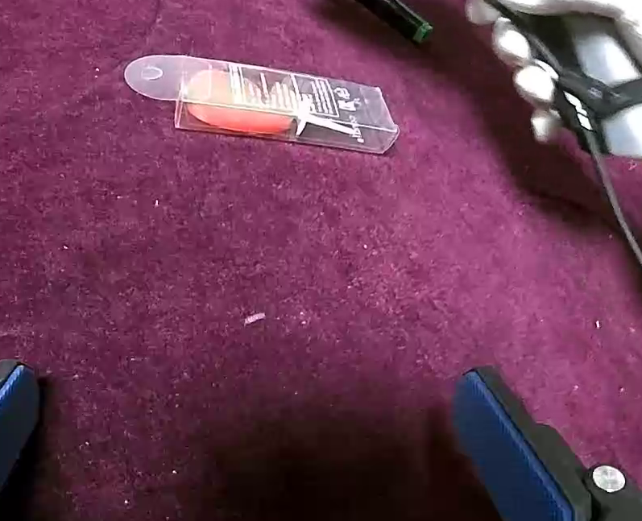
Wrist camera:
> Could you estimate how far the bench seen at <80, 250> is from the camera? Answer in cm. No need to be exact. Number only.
13
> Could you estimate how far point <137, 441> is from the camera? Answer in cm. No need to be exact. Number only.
11
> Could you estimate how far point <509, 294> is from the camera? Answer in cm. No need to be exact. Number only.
19
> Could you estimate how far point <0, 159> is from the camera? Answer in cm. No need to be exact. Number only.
13
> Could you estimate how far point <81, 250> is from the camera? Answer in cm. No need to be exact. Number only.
13
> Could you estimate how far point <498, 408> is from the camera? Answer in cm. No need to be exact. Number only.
10
